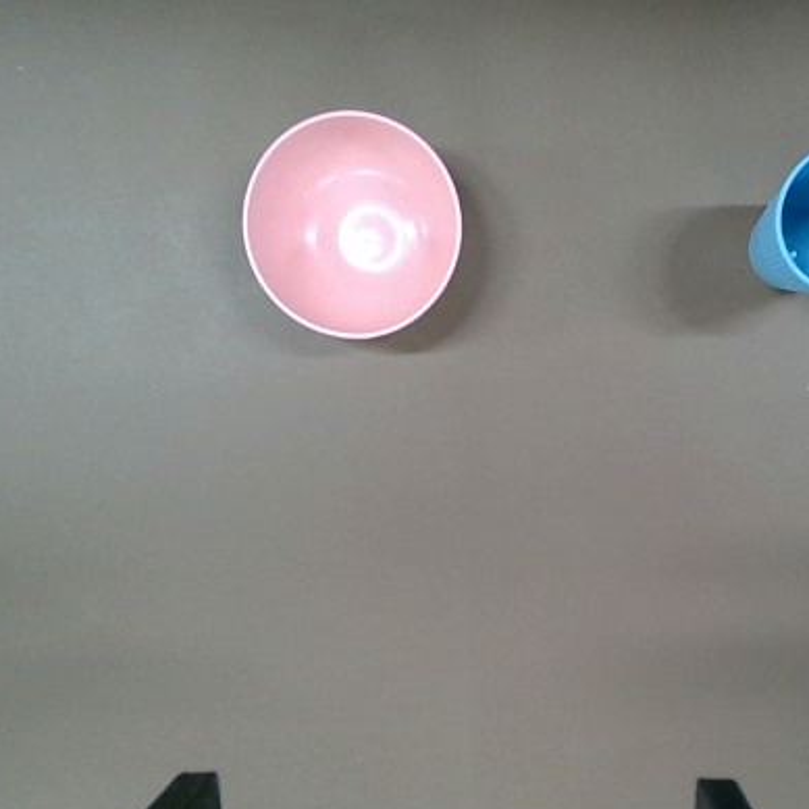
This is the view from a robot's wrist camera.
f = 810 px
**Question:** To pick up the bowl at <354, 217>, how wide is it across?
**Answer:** Approximately 135 mm

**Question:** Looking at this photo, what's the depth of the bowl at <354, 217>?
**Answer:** Approximately 535 mm

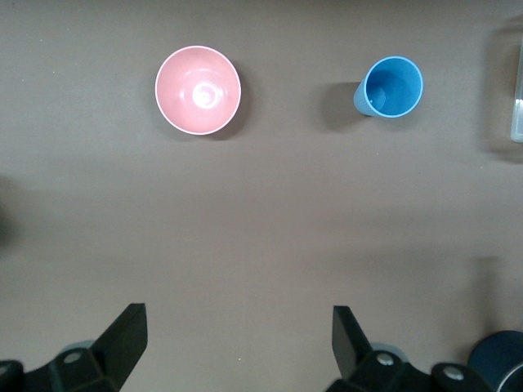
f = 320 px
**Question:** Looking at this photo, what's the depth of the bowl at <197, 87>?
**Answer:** Approximately 537 mm

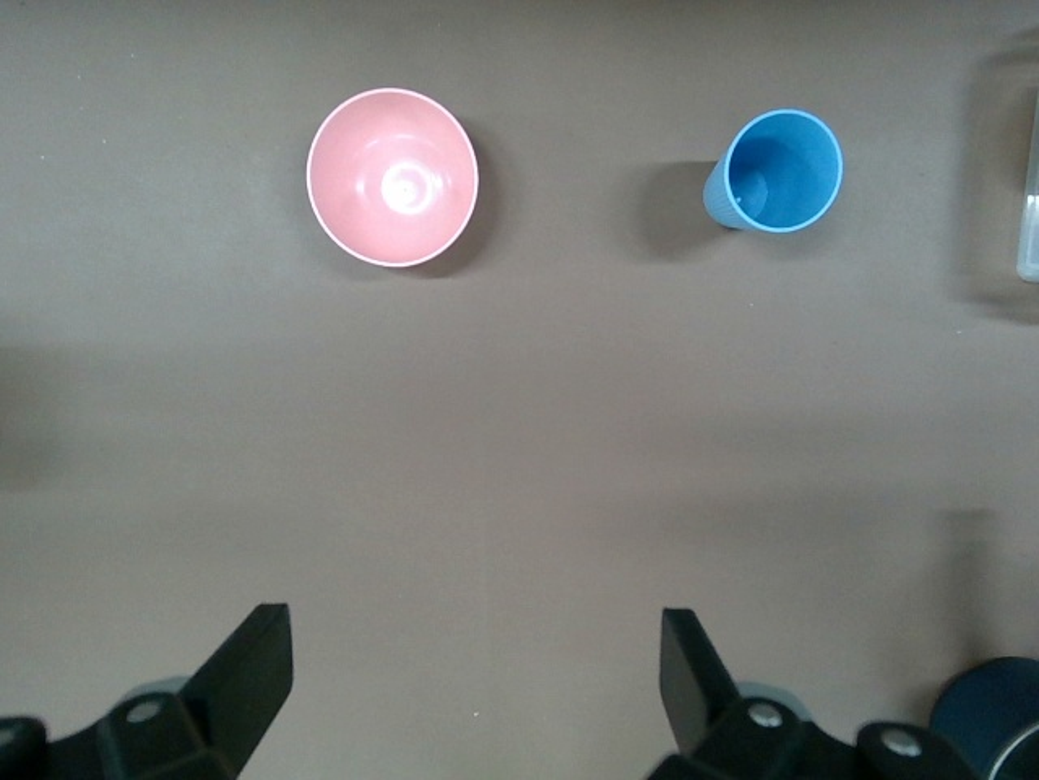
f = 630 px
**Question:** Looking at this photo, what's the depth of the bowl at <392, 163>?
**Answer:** Approximately 531 mm

